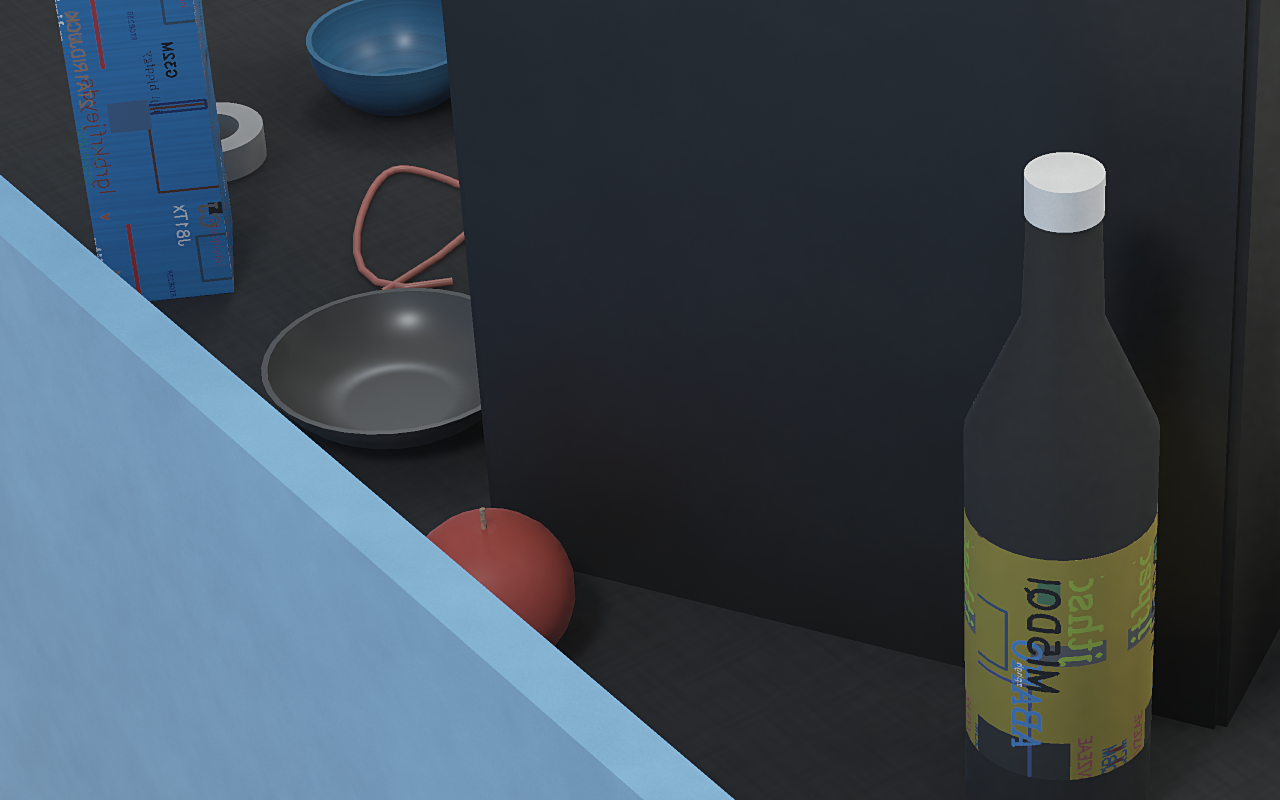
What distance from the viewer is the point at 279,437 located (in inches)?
45.62

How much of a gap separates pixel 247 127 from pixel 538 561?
1.658 ft

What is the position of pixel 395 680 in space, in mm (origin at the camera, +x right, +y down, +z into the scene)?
(-78, 89, 1119)

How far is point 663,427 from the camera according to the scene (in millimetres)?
1553

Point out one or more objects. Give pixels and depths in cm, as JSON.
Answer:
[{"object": "bowl", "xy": [379, 368], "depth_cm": 176.9}]

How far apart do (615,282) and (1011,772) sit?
0.899ft

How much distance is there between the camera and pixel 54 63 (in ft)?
6.79

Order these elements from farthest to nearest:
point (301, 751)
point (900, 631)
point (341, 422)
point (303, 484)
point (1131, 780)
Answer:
1. point (341, 422)
2. point (900, 631)
3. point (1131, 780)
4. point (301, 751)
5. point (303, 484)

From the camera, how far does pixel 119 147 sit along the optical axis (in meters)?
1.79

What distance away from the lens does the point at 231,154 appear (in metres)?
1.93

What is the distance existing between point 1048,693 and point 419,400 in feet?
1.49

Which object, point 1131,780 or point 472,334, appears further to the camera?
point 472,334

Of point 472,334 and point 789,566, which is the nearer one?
point 789,566

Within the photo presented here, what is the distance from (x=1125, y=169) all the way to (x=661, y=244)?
0.722 ft

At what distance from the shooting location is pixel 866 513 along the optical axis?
152.7 centimetres

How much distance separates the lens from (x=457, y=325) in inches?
69.78

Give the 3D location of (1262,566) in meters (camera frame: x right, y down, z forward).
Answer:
(0.266, 0.071, 1.504)

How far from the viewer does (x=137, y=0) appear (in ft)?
5.72
